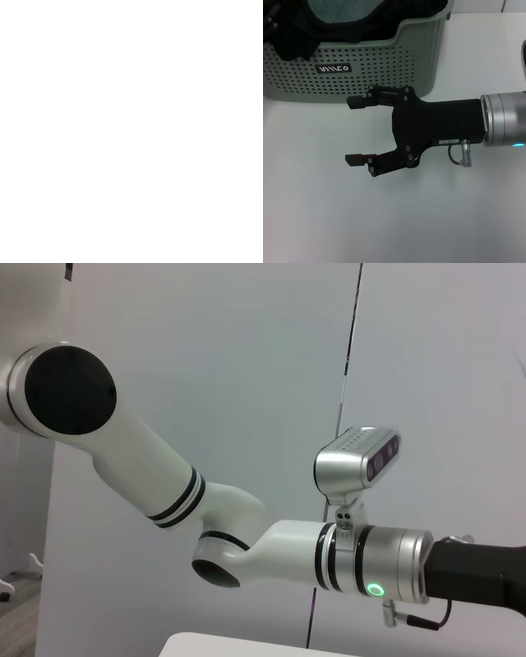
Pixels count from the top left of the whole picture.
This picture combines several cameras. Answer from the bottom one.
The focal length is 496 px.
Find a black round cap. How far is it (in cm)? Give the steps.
Location: (68, 389)
Edge pixels: (25, 390), (115, 390)
Apparent size = 115 - 25 = 90 px
Physical size: about 5.8 cm
Depth = focal length * physical size / apparent size = 496 * 5.8 / 90 = 32.0 cm
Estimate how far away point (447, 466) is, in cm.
68.8
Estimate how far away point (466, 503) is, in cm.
69.3
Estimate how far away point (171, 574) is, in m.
0.735
